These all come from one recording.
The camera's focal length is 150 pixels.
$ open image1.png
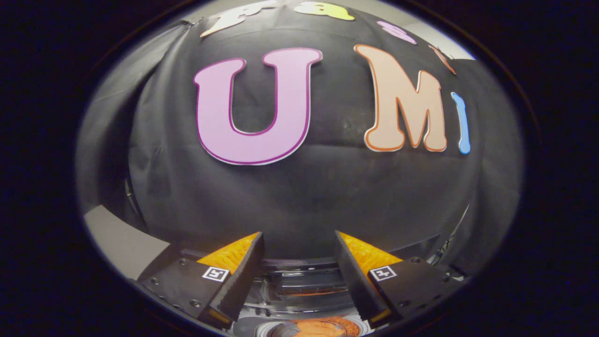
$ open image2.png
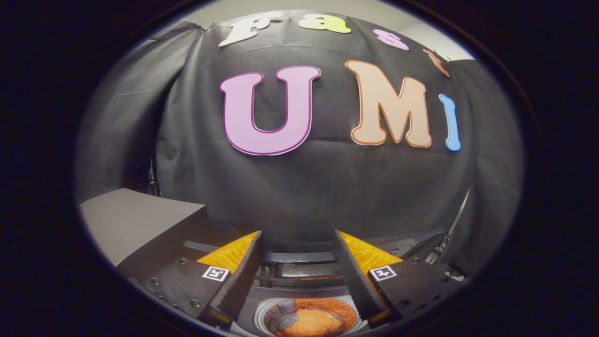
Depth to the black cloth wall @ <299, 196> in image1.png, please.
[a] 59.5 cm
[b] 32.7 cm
[b] 32.7 cm
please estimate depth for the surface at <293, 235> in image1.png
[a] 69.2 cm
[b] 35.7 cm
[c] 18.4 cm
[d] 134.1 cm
[b] 35.7 cm
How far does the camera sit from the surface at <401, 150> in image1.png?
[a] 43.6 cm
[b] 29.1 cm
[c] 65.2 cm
[b] 29.1 cm
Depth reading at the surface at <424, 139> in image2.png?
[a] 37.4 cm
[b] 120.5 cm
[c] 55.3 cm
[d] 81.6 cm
[a] 37.4 cm
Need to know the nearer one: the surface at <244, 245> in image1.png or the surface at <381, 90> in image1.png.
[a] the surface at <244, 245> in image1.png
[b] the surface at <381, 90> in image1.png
[a] the surface at <244, 245> in image1.png
